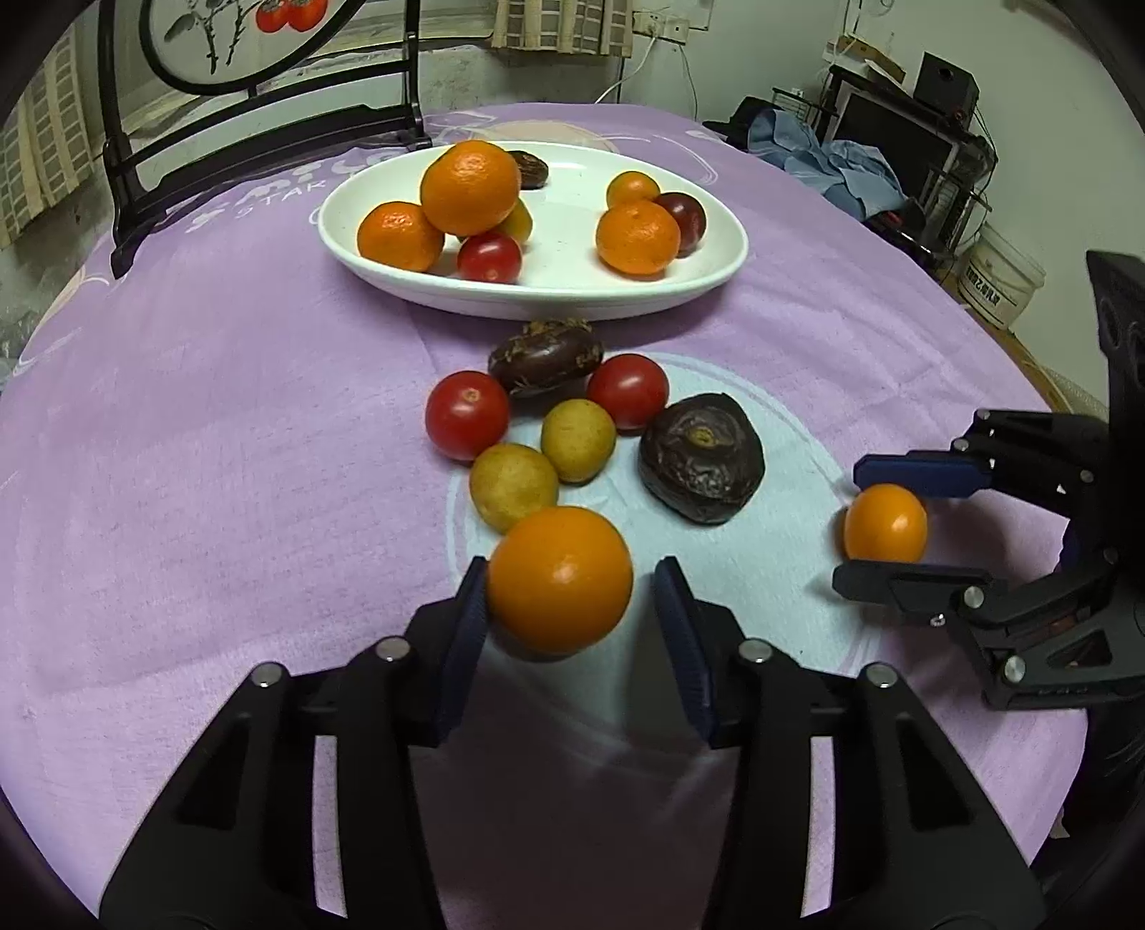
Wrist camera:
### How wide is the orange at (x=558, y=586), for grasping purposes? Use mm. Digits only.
34

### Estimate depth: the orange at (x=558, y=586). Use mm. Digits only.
93

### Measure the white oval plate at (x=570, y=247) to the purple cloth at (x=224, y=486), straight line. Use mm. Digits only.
211

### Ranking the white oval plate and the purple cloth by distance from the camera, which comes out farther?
white oval plate

